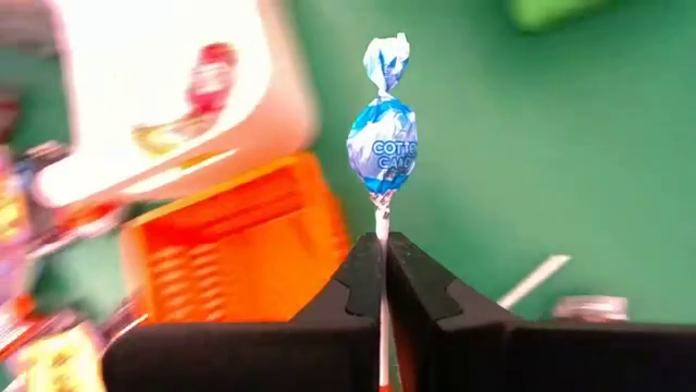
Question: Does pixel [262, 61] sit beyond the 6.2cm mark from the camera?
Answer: yes

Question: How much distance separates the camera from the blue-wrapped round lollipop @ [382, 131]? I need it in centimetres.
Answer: roughly 9.5cm

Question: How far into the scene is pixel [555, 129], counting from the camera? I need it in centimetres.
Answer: roughly 18.2cm

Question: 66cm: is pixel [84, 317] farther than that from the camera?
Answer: no

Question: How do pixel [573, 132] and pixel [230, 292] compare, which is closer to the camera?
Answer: pixel [573, 132]

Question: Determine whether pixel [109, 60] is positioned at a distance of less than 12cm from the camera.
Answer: no

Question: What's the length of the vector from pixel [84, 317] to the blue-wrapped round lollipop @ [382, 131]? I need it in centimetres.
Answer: roughly 29.6cm

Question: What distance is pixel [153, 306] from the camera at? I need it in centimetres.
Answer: roughly 18.4cm

